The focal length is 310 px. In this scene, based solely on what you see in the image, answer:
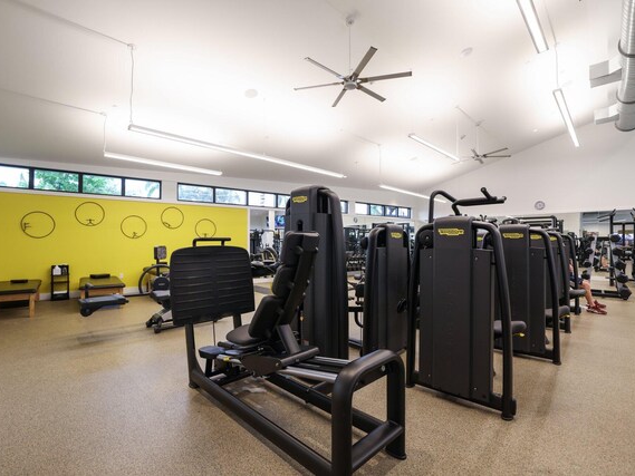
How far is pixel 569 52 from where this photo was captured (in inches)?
236

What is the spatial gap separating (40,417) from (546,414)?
353 cm

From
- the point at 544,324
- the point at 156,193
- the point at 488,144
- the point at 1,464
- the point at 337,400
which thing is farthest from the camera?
the point at 488,144

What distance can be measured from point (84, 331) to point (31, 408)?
7.37ft

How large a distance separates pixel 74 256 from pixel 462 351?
25.9 ft

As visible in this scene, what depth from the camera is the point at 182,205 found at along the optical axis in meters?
8.17

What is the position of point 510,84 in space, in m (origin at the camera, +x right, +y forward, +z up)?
(4.08, 6.59, 3.26)

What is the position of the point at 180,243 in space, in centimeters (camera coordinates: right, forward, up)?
(-372, 812, -15)

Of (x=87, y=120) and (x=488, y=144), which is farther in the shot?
(x=488, y=144)

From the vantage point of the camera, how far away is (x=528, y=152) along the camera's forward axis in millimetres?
11071

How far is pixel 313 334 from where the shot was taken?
2.41 metres

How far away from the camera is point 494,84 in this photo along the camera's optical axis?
6.47m

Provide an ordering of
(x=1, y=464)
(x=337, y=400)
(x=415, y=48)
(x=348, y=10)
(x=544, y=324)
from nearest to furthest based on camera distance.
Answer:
(x=337, y=400)
(x=1, y=464)
(x=544, y=324)
(x=348, y=10)
(x=415, y=48)

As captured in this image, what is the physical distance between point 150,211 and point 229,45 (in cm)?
509

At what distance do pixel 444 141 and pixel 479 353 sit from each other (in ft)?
25.9

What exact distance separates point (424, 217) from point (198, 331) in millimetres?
12500

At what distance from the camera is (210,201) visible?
8747mm

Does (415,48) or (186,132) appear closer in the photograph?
(415,48)

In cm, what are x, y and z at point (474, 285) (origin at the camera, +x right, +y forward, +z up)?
(109, 215, -33)

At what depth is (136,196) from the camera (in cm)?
752

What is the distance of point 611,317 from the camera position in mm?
4966

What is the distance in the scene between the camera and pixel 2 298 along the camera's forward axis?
4.77 m

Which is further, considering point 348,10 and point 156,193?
point 156,193
